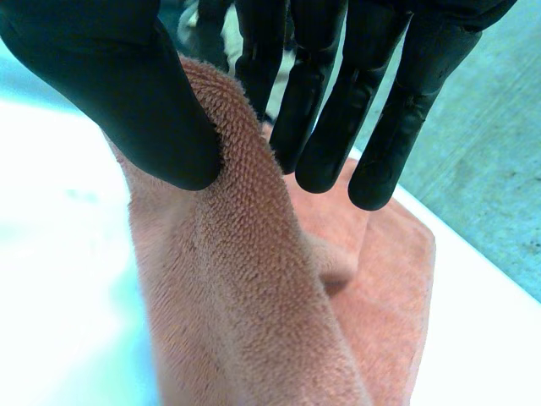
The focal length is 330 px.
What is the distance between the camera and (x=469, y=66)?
659mm

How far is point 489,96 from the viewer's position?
64.0 cm

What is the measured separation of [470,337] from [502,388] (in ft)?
0.18

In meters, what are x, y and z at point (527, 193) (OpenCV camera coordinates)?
(0.477, -0.013, 0.604)

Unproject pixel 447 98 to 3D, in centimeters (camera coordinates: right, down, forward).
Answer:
(37.5, -21.2, 68.9)

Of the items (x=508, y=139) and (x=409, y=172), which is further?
(x=409, y=172)

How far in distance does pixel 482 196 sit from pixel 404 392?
53.4cm

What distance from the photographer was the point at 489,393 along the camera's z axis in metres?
0.32

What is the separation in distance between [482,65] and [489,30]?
64 millimetres

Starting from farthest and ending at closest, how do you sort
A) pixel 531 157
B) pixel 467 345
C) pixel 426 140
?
pixel 426 140, pixel 531 157, pixel 467 345

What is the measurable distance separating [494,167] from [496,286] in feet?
0.76

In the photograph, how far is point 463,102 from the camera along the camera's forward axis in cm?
67.0

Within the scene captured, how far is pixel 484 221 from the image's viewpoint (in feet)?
2.14

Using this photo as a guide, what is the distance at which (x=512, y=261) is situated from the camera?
623 millimetres

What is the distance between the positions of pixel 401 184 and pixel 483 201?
17.0cm

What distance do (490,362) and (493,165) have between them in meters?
0.42

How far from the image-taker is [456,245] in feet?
2.02

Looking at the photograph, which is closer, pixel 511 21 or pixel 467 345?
pixel 467 345

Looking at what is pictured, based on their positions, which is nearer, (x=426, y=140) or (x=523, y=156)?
(x=523, y=156)

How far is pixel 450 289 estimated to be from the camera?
0.45m

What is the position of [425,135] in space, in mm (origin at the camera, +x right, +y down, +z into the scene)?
(345, -141, 723)

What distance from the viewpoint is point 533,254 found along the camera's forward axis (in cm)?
60.1

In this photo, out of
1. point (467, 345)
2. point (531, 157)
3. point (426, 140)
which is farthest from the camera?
point (426, 140)
